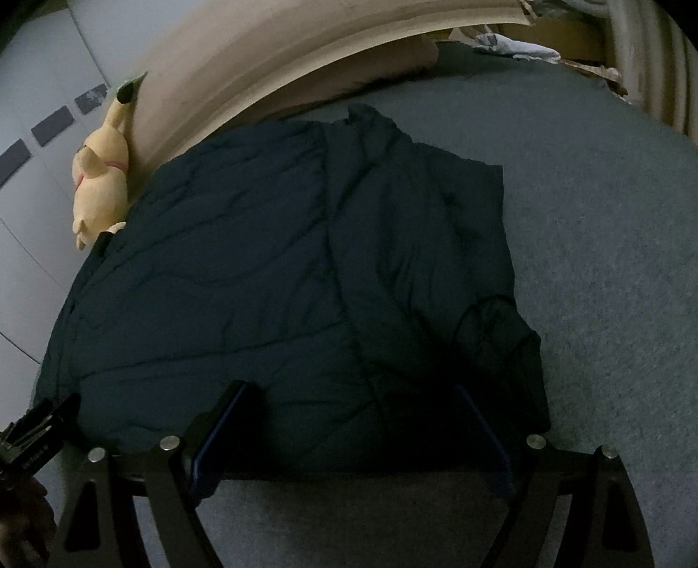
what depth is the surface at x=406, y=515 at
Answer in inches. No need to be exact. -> 3 in
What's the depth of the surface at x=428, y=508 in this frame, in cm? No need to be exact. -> 7 cm
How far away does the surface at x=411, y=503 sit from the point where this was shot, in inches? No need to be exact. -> 3 in
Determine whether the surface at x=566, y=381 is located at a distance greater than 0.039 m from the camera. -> yes
